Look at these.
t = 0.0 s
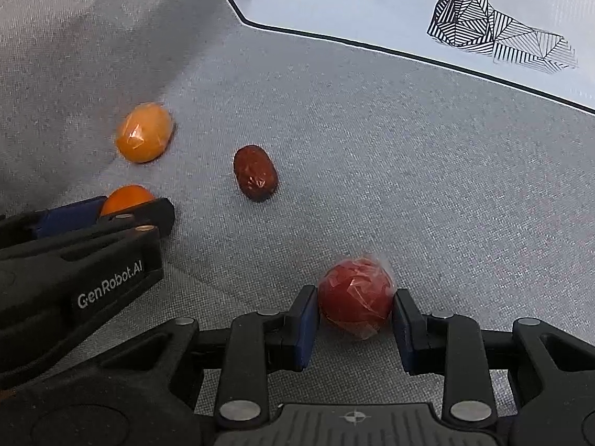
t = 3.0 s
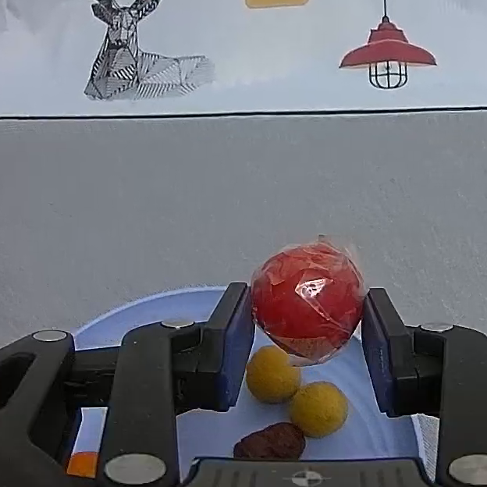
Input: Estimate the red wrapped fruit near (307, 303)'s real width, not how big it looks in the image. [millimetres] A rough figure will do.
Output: 28 mm
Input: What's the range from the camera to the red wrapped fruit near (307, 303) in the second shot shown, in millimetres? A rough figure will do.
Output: 131 mm
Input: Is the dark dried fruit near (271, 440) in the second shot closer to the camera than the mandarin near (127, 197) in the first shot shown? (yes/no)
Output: no
